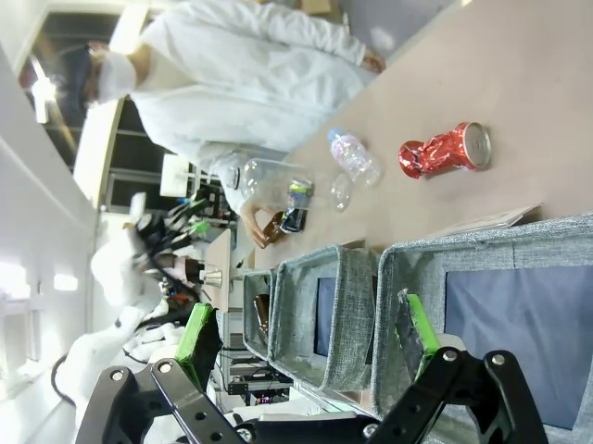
1. 1000mm — is the point at (241, 22) closer than that to the camera? Write 1 for yes and 0 for no.
1
2. distance from camera to the point at (539, 320)?
About 262mm
3. Could you estimate how far the point at (364, 102) is from the camera?
About 608mm
4. What distance is the point at (290, 276) from the camera at?
About 731mm
5. Is the point at (513, 240) at a shallower depth than the point at (498, 183)? Write 1 for yes and 0 for no.
1
6. Camera distance of the point at (387, 109)?
About 541mm
